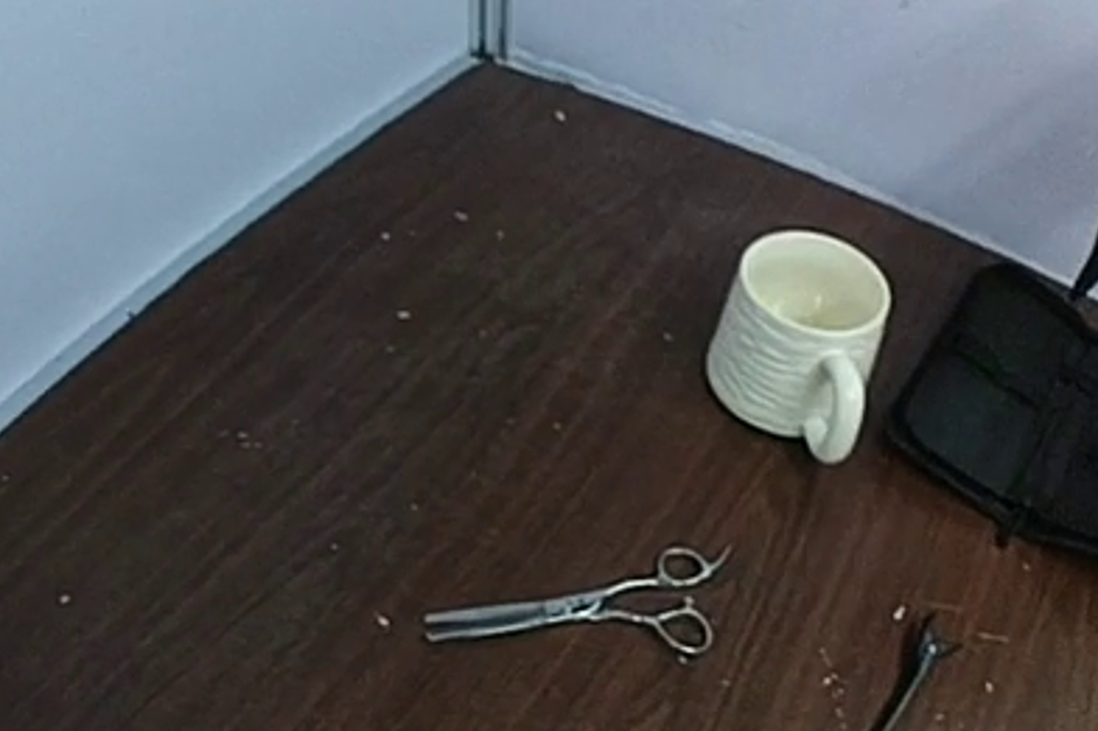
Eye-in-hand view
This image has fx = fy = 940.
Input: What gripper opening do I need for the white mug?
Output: 90 mm
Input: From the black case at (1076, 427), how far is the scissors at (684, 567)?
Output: 291 mm
